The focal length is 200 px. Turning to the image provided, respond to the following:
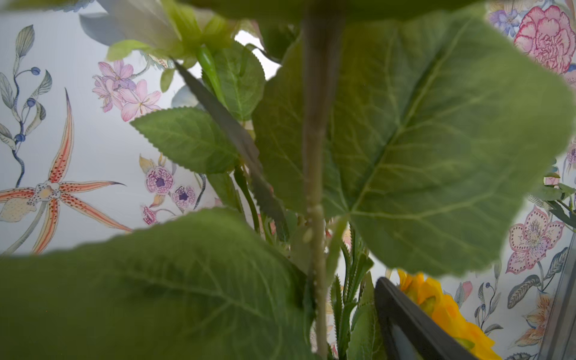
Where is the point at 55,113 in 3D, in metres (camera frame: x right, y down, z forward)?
(-0.298, -0.075, 0.261)

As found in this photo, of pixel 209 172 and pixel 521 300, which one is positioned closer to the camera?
pixel 209 172

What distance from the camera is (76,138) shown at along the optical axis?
26.8cm

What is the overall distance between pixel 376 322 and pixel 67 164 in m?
0.397

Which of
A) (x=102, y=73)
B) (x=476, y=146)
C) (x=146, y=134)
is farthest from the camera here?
(x=102, y=73)

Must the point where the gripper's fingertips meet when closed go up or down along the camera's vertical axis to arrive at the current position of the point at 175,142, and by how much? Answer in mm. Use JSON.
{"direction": "up", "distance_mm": 67}

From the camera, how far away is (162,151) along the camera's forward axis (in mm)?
107

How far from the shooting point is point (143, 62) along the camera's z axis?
272 millimetres

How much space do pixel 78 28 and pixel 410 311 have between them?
0.421m

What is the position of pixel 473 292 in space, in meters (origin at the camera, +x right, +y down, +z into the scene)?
(0.411, 0.239, 0.438)

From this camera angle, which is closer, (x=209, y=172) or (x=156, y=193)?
(x=209, y=172)

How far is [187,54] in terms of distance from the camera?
109mm

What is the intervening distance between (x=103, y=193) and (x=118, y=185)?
0.073 feet

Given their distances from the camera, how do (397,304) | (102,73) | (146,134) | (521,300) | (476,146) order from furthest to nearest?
(521,300) > (102,73) > (146,134) > (397,304) > (476,146)

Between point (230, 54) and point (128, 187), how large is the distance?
26.9 cm

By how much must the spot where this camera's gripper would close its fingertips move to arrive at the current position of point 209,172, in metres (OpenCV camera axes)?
(-0.045, -0.052, 0.024)

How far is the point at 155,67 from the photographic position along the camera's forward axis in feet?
0.903

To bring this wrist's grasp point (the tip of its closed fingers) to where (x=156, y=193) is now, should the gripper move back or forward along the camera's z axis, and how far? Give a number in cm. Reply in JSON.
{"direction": "forward", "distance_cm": 19.7}

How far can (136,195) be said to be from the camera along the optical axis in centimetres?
28.8

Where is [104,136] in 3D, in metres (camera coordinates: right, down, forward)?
(-0.245, -0.050, 0.274)

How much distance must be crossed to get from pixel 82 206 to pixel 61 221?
0.106 feet

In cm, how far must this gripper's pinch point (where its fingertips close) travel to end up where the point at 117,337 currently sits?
6.6

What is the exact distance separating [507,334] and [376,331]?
23.78 inches

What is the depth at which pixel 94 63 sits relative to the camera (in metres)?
0.263

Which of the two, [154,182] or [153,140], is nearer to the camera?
[153,140]

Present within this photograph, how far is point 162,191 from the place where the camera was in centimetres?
29.3

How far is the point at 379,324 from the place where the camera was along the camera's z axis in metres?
0.091
